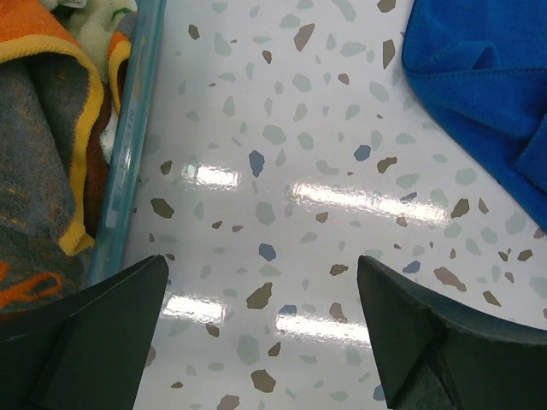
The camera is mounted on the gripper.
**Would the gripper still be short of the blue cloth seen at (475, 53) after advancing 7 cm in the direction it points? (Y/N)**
Y

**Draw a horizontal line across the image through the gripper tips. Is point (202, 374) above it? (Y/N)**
N

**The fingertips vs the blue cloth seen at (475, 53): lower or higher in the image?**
lower

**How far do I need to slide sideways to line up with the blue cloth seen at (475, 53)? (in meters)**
right 0.158

